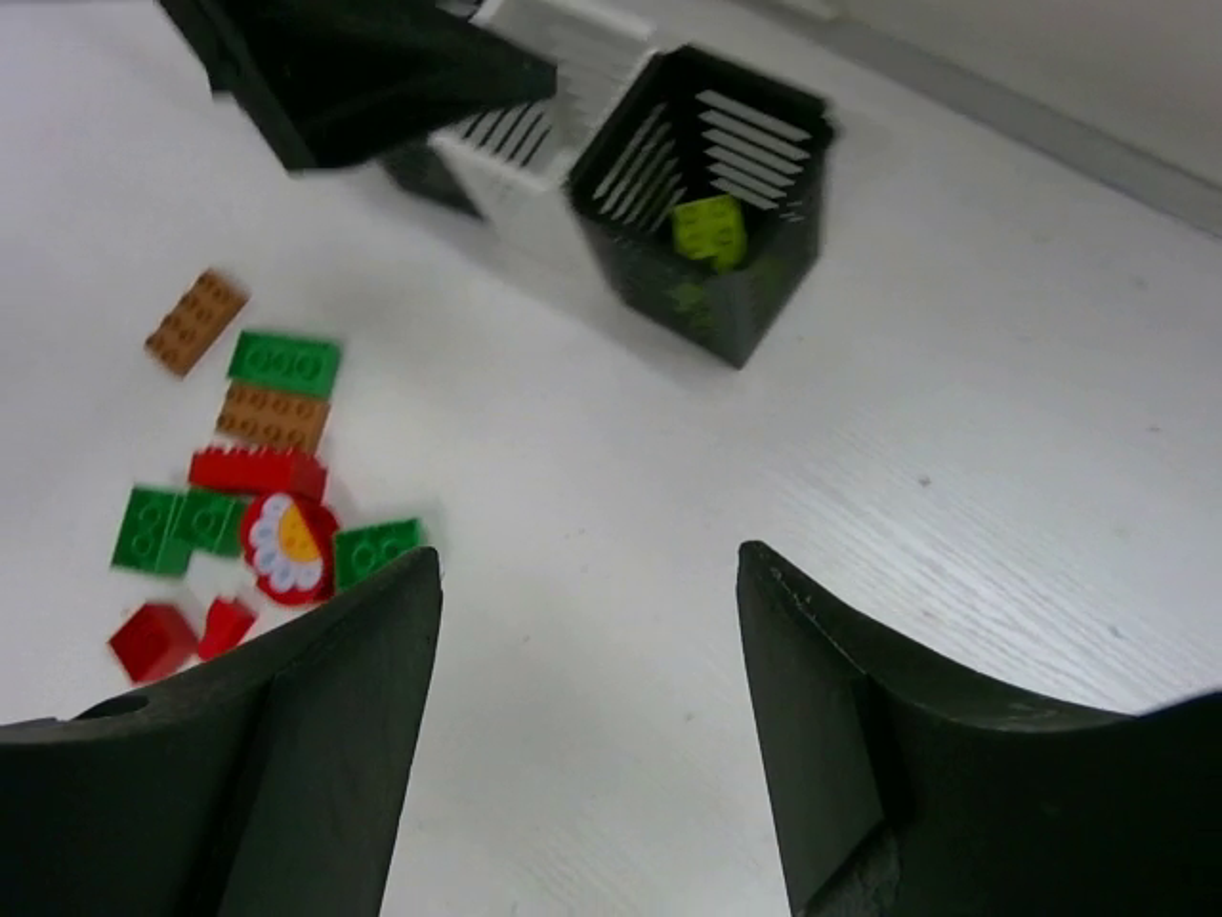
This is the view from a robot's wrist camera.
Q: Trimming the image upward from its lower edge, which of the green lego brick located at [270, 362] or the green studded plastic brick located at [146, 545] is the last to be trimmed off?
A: The green lego brick.
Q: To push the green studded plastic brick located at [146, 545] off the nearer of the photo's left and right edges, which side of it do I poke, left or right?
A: Right.
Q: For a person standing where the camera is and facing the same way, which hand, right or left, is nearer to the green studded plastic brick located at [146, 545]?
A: Left.
